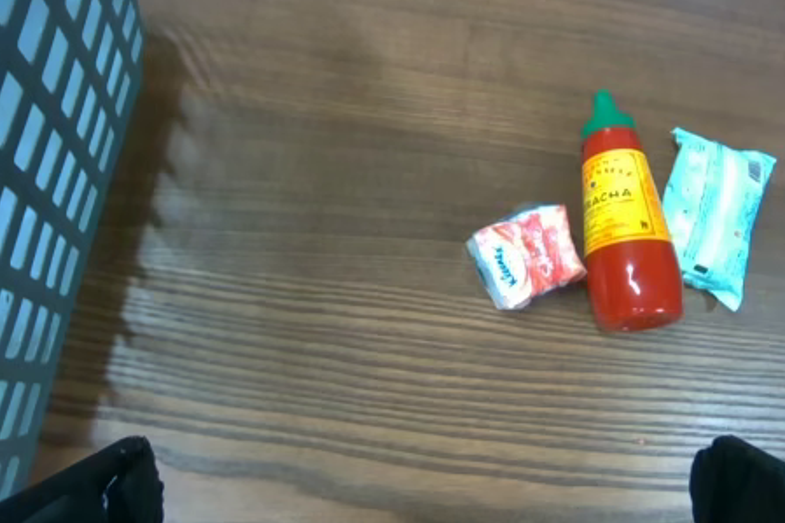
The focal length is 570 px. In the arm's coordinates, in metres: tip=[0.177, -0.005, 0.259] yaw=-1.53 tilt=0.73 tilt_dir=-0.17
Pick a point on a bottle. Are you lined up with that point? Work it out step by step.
Bottle: pixel (630, 249)
Where the gripper would land if it went straight down: (351, 425)
Gap right in the image ≈ 0.170 m
Gap up in the image ≈ 0.111 m
Image right, in the arm's axes = (cos(yaw), sin(yaw)) = (cos(-1.53), sin(-1.53)) = (0.041, -0.999)
Image up, in the arm's axes = (-sin(yaw), cos(yaw)) = (0.999, 0.041)
Move = gap right × image right + gap up × image up = 0.170 × (0.041, -0.999) + 0.111 × (0.999, 0.041) = (0.118, -0.165) m
Target = tip + move = (0.177, -0.005) + (0.118, -0.165) = (0.295, -0.170) m
Length of the move = √(0.118² + (-0.165)²) = 0.203 m
Lined up (within 0.02 m)? 0.203 ≥ 0.02, so no
